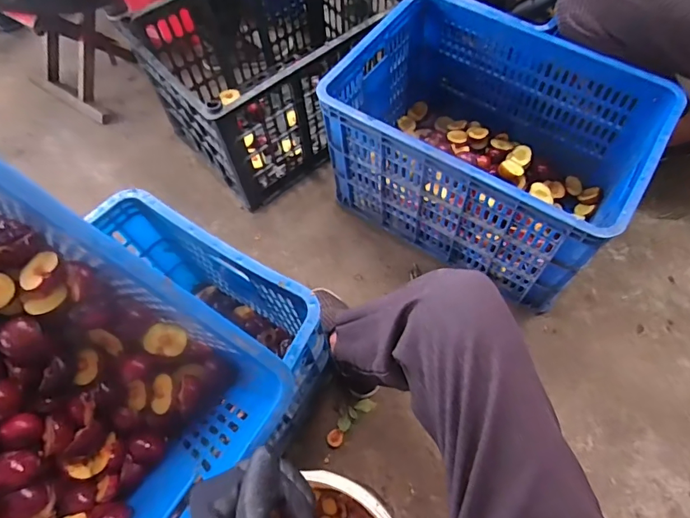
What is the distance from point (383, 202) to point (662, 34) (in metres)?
0.56

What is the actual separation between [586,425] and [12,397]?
0.86m

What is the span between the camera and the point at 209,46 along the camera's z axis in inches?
41.62

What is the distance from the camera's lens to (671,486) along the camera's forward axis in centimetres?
69.9

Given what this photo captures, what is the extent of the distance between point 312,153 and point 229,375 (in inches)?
24.04

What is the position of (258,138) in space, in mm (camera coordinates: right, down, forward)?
(-169, -240, 913)

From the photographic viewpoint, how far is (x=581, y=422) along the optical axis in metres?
0.77

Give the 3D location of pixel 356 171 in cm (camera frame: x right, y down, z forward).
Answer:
(2.6, -17.2, 89.0)

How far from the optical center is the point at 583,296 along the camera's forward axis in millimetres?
880

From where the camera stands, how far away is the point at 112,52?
116.7 centimetres

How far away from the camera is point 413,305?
45.9 cm

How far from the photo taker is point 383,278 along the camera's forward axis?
0.95 m

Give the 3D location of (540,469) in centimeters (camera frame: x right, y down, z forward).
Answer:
(17.7, 18.9, 38.2)

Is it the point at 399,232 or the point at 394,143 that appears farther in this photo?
the point at 399,232

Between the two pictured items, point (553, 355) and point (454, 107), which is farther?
point (454, 107)

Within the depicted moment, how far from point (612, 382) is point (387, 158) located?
599mm

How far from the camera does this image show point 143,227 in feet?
2.48

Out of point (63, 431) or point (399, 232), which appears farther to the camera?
point (399, 232)

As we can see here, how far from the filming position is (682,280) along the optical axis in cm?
87.1

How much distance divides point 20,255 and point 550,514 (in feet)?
2.00

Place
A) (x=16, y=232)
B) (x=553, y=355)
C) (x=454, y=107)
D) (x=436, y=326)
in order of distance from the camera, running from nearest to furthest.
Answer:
1. (x=436, y=326)
2. (x=16, y=232)
3. (x=553, y=355)
4. (x=454, y=107)

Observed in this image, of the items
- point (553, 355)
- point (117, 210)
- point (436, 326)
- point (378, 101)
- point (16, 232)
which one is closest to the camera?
point (436, 326)

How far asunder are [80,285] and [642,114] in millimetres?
944
